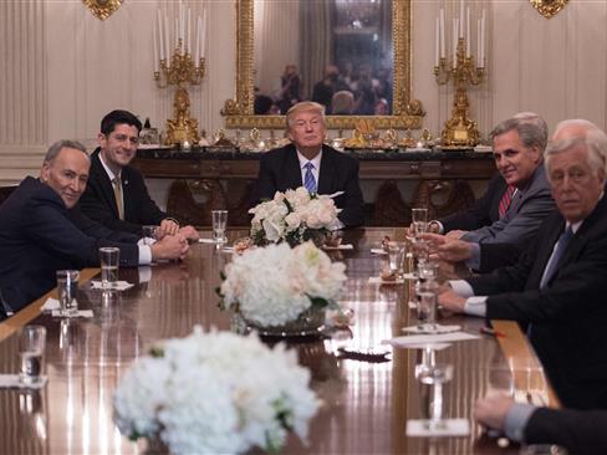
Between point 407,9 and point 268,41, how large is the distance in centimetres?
116

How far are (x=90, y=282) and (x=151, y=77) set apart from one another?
6.09m

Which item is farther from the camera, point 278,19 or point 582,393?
point 278,19

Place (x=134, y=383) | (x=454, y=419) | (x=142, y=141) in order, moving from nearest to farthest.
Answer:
(x=134, y=383)
(x=454, y=419)
(x=142, y=141)

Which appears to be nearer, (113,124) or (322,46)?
(113,124)

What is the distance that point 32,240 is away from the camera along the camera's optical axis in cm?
590

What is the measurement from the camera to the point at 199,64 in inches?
434

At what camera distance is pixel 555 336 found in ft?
14.6

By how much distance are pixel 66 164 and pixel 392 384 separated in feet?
9.91

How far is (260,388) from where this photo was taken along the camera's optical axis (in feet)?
7.79

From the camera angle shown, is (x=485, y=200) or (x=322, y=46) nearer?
(x=485, y=200)

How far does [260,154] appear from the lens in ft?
33.6

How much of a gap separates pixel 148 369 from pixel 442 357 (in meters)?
1.48

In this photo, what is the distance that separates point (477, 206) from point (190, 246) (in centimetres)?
177

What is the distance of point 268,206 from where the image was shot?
19.8ft

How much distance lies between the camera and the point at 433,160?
33.8 feet

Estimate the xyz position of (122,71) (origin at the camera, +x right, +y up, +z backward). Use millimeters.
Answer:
(-1477, 1274, -11175)

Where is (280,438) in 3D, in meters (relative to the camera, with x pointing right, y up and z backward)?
(-0.04, -0.38, -2.44)

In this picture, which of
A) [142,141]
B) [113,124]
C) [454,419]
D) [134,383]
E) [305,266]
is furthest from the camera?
[142,141]

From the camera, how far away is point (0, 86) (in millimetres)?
10997

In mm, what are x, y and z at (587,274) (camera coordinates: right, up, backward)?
(903, -148, -4346)

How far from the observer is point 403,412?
10.2 ft

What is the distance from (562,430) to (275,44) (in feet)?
27.9
